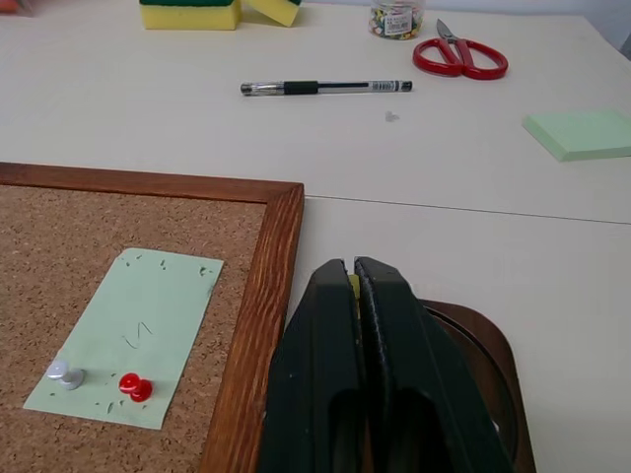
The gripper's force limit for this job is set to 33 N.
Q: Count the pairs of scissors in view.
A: There is one pair of scissors.
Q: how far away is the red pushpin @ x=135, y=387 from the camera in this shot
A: 13.6 cm
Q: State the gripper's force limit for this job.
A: The gripper's force limit is 33 N.
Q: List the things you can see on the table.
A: There is a framed corkboard with a pinned note, a pen, red-handled scissors, a pale green pad of notes, a small clear jar, yellow and green sponges, and a dark brown object under the gripper.
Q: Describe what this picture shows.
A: A dark gripper reaches over a white table beside a wood-framed corkboard with a pale green note pinned to it, with stationery and sponges further back.
